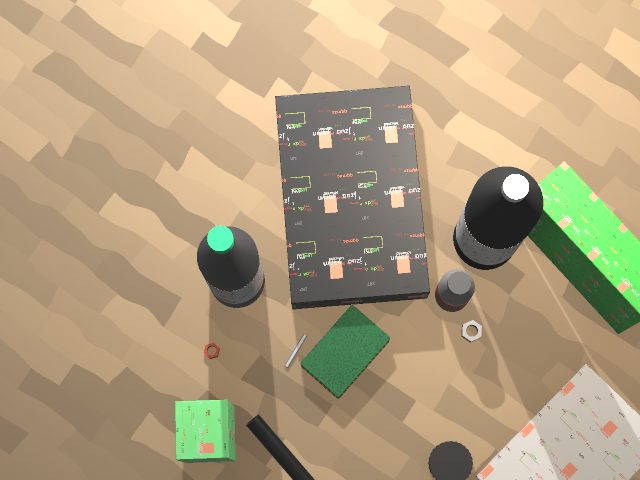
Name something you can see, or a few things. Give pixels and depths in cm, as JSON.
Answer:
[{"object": "bottle", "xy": [231, 266], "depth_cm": 162.7}]

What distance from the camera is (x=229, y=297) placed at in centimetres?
175.0

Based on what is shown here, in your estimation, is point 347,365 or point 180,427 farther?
point 347,365

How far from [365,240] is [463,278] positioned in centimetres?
14.6

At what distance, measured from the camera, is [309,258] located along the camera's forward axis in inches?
70.81

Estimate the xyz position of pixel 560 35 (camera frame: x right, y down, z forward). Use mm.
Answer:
(342, -290, 1917)

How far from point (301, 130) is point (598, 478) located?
0.610 meters

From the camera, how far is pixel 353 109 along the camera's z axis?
6.029ft

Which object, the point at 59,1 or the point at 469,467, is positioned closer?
the point at 469,467

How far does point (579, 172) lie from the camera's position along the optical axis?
6.163 ft

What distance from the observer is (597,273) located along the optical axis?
67.34 inches

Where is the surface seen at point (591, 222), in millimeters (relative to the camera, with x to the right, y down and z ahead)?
(343, -22, 1705)

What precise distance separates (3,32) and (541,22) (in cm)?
76.6

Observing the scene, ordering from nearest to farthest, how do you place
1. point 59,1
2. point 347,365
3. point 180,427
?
1. point 180,427
2. point 347,365
3. point 59,1

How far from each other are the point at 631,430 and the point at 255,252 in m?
0.564

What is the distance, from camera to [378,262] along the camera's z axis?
5.896 ft

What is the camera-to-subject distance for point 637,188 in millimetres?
1874

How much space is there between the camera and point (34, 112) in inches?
74.76
